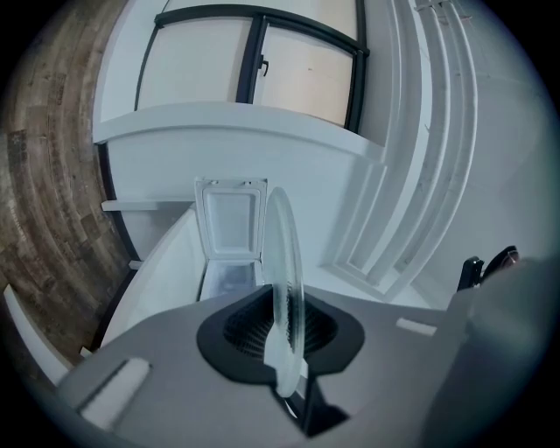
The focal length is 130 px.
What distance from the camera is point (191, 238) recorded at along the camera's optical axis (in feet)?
1.302

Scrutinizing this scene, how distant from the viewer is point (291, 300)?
0.280ft

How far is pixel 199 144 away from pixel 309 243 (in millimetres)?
913

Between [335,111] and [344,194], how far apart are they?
2.179 feet

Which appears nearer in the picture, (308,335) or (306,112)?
(308,335)

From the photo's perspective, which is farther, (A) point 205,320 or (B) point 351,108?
(B) point 351,108

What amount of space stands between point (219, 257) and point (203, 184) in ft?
1.039

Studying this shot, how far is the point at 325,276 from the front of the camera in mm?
1019

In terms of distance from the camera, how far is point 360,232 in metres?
1.076

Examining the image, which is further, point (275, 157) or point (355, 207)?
point (355, 207)

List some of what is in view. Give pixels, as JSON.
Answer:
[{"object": "plate", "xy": [284, 271]}]

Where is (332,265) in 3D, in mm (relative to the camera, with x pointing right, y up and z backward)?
(516, -400, -1149)

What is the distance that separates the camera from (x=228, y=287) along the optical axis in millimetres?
656

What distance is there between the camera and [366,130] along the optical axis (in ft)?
2.678

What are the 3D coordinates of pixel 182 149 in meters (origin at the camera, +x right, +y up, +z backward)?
(-0.451, 0.350, -0.499)

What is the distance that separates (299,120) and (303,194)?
1.305ft

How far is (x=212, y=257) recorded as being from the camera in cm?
53.0

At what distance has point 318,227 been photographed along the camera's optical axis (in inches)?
35.86
